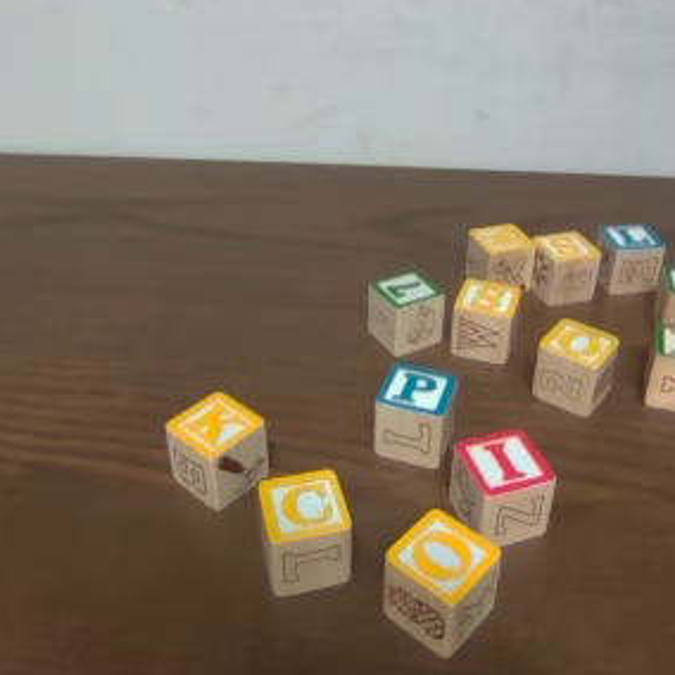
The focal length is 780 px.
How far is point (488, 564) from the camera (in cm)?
25.6
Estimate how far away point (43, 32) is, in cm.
59.2
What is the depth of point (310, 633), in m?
0.268
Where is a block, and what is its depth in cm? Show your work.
Location: (440, 559)
Endpoints: (405, 628), (474, 532)
Apparent span = √((474 − 405)² + (628 − 532)²) = 118 px
Real span ≈ 4.1 cm
Distance from the camera = focal length × real span ÷ apparent span = 780 × 4.1 ÷ 118 = 27.1 cm
